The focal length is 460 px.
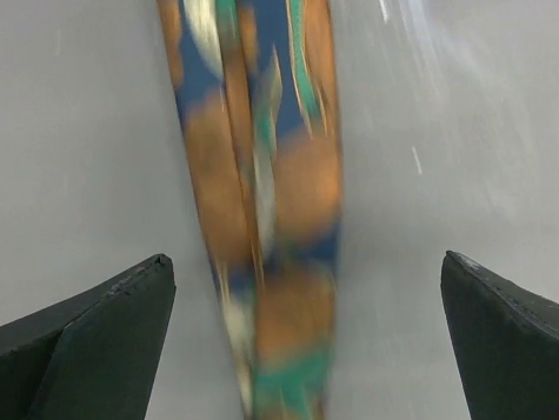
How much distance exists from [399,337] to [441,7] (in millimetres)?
123

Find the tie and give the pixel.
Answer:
(261, 158)

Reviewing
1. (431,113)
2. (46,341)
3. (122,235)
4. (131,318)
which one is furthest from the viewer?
(122,235)

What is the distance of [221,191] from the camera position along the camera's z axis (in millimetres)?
170

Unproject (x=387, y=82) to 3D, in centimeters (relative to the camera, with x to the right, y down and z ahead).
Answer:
(3.9, -4.5, 16.1)

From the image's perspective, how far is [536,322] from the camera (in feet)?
0.283

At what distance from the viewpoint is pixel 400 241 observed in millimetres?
173

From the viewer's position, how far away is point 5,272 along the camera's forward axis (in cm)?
19.9

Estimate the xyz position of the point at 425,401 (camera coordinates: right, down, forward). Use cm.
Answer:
(6.0, 7.9, 18.6)

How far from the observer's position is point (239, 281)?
0.180 m

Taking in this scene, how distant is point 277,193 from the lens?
16.4 centimetres

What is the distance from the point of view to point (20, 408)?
7.4 centimetres

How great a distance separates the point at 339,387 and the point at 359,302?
3.9cm

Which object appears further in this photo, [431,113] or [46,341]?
[431,113]

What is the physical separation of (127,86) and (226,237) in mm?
67

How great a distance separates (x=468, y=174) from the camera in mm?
164

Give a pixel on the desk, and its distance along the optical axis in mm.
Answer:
(38, 99), 180 mm

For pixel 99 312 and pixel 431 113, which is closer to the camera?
pixel 99 312

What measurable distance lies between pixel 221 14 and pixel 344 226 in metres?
0.087
